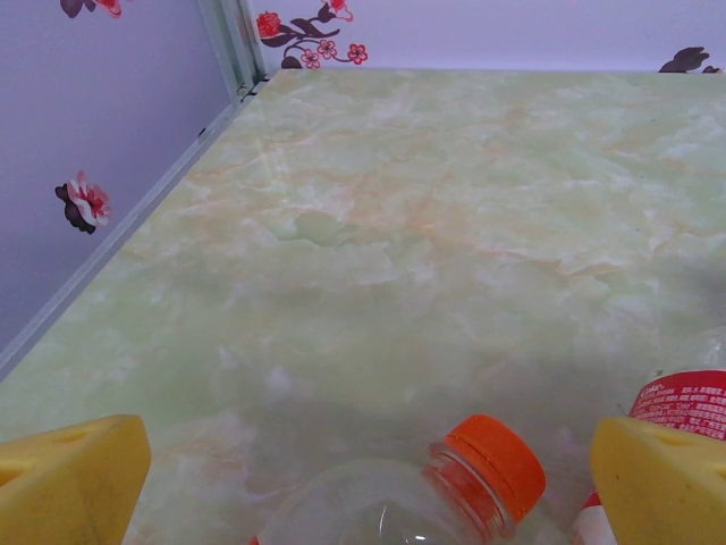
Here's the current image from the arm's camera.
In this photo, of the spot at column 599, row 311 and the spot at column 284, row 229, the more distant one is the spot at column 284, row 229.
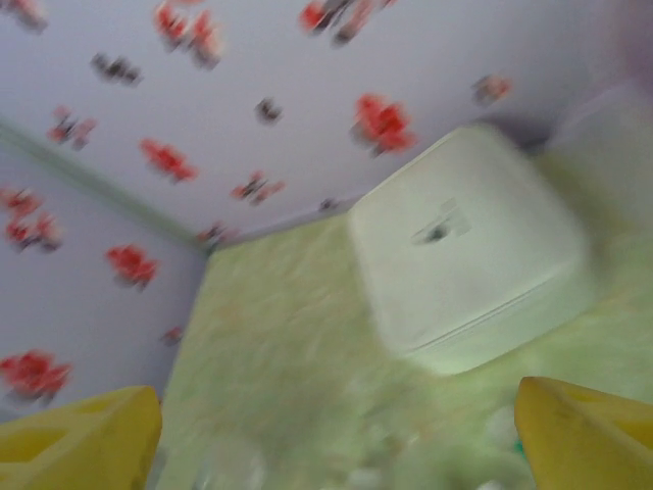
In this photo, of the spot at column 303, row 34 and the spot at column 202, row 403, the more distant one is the spot at column 202, row 403.
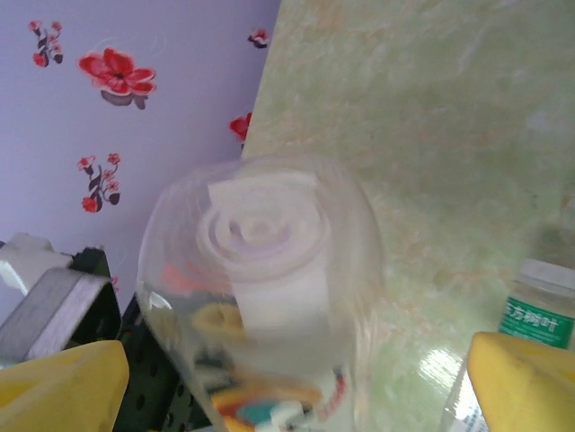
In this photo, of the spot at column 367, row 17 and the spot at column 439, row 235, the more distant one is the spot at column 367, row 17.
